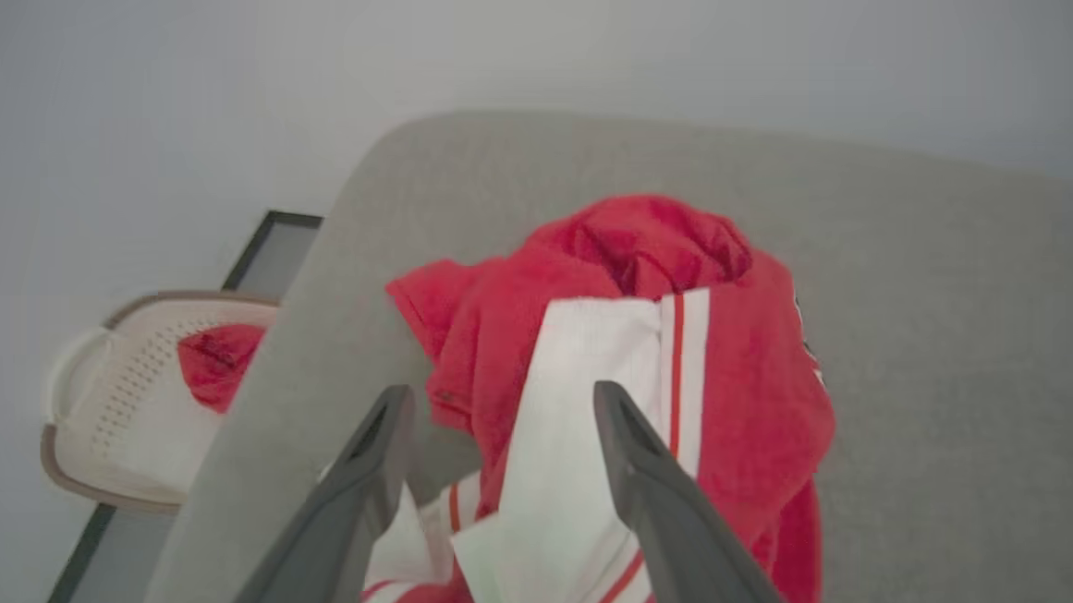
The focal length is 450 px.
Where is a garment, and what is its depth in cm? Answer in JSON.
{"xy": [642, 273], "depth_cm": 20.1}
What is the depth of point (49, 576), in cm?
46.4
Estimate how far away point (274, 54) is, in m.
0.52
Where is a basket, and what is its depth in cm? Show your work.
Location: (128, 432)
Edges: (87, 497), (190, 291)
Apparent size = sqrt((190 - 87)^2 + (497 - 291)^2) = 230 px
Physical size ≈ 26.5 cm
Depth = focal length * physical size / apparent size = 450 * 26.5 / 230 = 51.8 cm
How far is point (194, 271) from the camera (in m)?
0.63
